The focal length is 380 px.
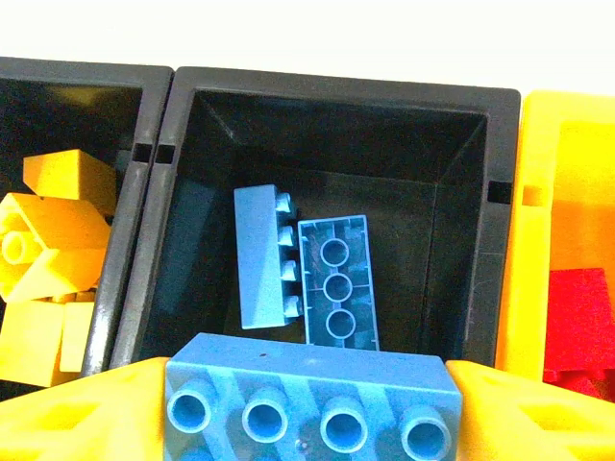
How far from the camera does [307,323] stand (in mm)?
165

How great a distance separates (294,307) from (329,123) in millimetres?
79

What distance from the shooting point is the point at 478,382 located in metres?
0.077

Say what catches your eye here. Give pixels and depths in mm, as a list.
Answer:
- yellow bin (537, 240): 111 mm
- held blue brick (307, 408): 78 mm

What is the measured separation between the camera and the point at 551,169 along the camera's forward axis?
11.3 cm

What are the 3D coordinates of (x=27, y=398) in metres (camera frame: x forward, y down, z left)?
(0.070, 0.031, 0.052)

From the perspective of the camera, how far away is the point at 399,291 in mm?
185

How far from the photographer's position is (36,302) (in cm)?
18.0

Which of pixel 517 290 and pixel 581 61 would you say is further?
pixel 581 61

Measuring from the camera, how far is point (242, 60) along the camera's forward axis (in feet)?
0.733

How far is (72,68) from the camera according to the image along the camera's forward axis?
14.4 cm

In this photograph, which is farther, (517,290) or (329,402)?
(517,290)

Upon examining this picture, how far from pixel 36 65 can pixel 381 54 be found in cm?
16.5

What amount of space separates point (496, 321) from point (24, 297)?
18.1 cm

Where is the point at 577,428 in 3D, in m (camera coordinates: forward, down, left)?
(0.068, 0.036, -0.049)

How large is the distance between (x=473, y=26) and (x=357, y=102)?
0.425ft

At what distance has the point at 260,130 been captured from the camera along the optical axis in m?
0.160

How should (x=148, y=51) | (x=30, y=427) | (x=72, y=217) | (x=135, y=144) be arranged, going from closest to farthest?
(x=30, y=427) → (x=135, y=144) → (x=72, y=217) → (x=148, y=51)
